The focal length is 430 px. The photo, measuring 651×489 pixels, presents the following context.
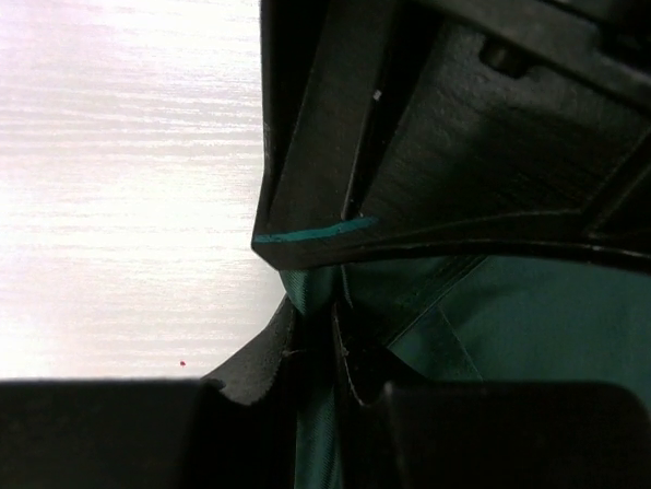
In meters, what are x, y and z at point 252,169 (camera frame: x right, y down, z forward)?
(-0.025, -0.025, 0.144)

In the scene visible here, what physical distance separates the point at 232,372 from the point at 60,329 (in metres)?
0.108

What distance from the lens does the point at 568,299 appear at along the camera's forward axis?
0.160 m

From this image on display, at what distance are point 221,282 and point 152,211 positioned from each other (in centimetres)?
3.4

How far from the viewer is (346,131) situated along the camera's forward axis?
81 millimetres

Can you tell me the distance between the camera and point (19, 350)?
0.158 meters

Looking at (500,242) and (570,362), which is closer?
(500,242)

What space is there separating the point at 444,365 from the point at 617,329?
0.224 ft

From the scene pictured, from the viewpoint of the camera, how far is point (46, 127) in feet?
0.460

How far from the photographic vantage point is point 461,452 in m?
0.033

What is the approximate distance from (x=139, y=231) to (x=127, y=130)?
34 millimetres

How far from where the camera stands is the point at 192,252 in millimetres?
150

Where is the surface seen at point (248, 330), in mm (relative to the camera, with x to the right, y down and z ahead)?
(-28, 32, 157)

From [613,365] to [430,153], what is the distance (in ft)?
0.476

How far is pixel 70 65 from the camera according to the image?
0.136 m

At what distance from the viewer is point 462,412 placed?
0.115ft

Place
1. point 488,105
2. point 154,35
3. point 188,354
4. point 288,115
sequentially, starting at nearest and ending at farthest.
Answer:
point 488,105, point 288,115, point 154,35, point 188,354

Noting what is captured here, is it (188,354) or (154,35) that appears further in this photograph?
(188,354)

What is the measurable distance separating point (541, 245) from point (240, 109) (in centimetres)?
10.7

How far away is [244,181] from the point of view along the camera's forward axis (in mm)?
145

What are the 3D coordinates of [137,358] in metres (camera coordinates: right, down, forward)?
(-0.071, 0.043, 0.159)

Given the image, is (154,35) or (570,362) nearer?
(154,35)

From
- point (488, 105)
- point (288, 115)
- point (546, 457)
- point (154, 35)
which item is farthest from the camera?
point (154, 35)
